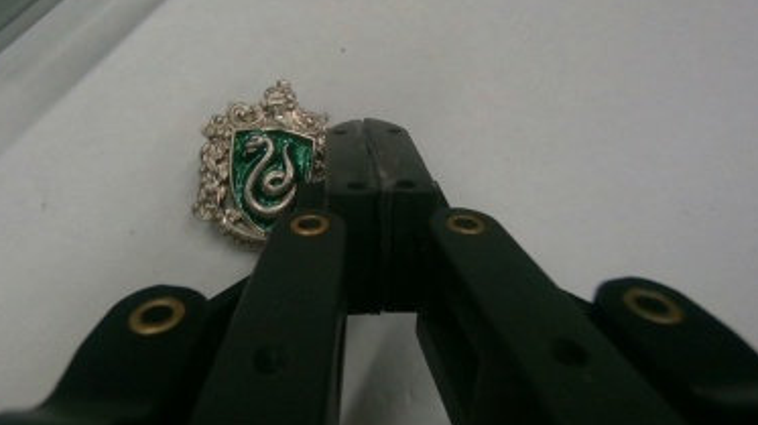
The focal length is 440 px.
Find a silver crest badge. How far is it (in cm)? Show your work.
Location: (263, 151)
Edges: (203, 218), (302, 107)
Span in the image = sqrt((302 - 203)**2 + (218 - 107)**2) = 149 px
Physical span ~ 3.4 cm
Distance from the camera = focal length * physical span / span in the image = 440 * 3.4 / 149 = 10.0 cm
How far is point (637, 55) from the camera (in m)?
0.128
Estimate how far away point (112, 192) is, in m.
0.108
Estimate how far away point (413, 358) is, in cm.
9.2
